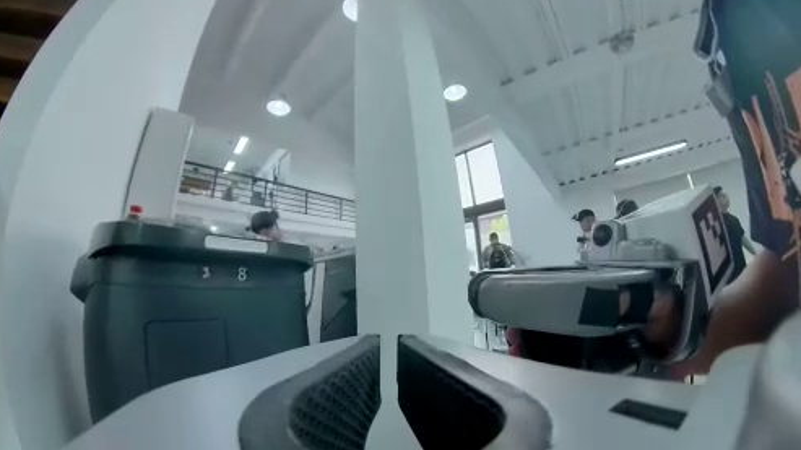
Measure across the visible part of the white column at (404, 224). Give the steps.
Physical span ≈ 30.1 cm
Opposite edges: (357, 227), (462, 221)
Apparent span = √((462 − 357)² + (227 − 221)²) = 105 px
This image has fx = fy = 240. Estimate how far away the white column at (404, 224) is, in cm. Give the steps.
Distance from the camera = focal length × physical span / apparent span = 240 × 30.1 / 105 = 68.8 cm
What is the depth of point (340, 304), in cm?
88.1
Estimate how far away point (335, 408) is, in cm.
6.9
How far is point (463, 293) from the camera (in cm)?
59.5
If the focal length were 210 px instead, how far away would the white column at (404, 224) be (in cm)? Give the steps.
Distance from the camera = focal length × physical span / apparent span = 210 × 30.1 / 105 = 60.2 cm
